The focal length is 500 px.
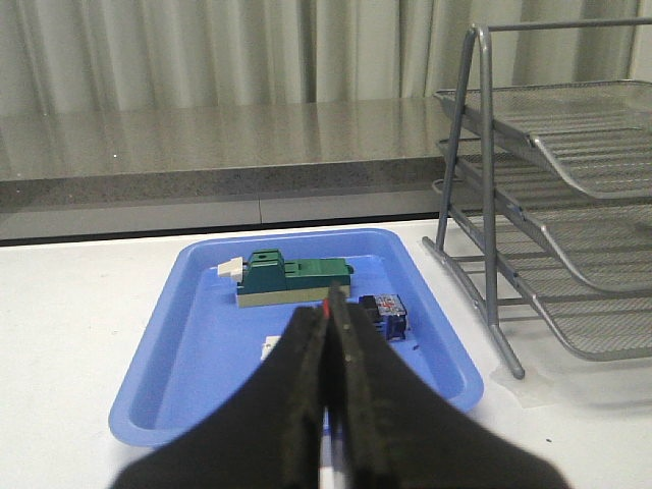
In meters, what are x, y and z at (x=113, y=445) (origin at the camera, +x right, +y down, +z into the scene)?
(-0.153, 0.161, 0.362)

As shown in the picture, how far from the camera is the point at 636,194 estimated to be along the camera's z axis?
13.18 inches

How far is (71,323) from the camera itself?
516mm

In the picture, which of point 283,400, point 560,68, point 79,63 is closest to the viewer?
point 283,400

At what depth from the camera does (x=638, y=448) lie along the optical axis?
340mm

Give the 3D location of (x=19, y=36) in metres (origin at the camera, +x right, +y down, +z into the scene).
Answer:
(-0.749, -0.453, 1.226)

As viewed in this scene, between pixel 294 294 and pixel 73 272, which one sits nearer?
pixel 294 294

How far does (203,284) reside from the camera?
57.4 centimetres

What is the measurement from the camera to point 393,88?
1329 mm

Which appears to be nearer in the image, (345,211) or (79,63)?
(345,211)

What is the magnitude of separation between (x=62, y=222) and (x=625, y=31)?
136.4 centimetres

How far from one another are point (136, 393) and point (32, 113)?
1168mm

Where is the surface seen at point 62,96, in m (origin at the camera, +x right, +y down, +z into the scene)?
(-0.659, -0.313, 1.256)

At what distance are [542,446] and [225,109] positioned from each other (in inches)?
42.81

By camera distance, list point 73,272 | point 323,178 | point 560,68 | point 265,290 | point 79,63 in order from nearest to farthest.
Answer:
point 265,290
point 73,272
point 323,178
point 79,63
point 560,68

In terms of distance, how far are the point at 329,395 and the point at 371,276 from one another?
0.48 meters

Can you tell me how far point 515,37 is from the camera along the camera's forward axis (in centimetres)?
128.7

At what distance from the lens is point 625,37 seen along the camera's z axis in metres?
1.29

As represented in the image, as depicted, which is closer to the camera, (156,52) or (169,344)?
(169,344)

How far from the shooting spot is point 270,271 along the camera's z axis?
51.3cm

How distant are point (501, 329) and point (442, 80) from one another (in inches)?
38.99

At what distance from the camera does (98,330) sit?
0.50 meters

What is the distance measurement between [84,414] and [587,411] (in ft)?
1.26
